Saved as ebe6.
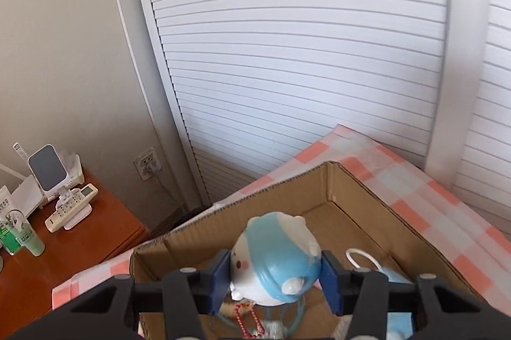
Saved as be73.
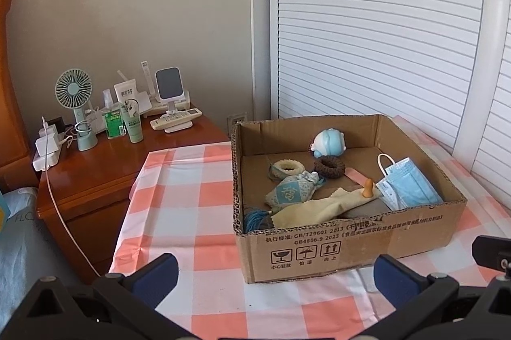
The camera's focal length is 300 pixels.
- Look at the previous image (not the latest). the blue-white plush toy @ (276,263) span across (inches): 1.6
